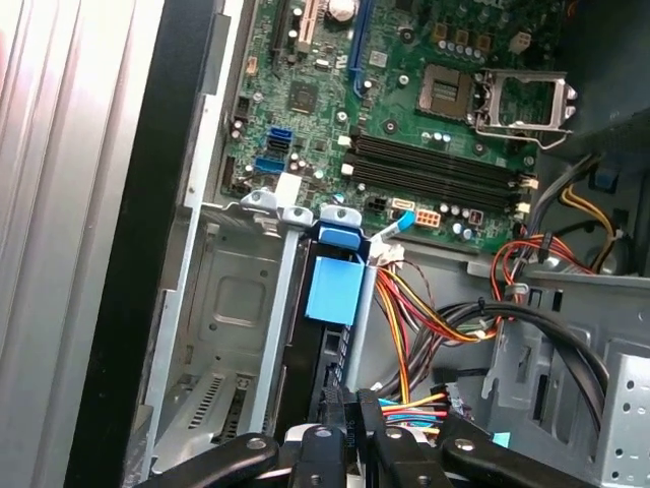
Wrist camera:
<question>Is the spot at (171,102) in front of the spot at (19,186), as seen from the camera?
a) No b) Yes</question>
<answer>b)</answer>
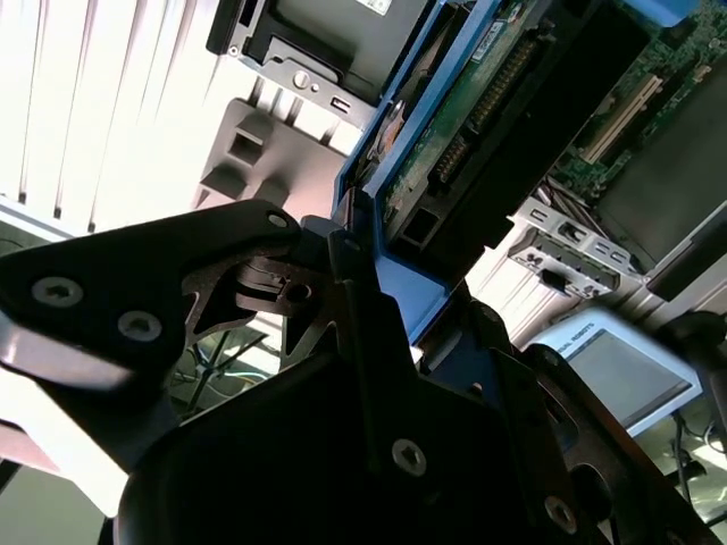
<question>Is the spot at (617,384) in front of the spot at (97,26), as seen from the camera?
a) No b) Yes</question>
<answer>a)</answer>
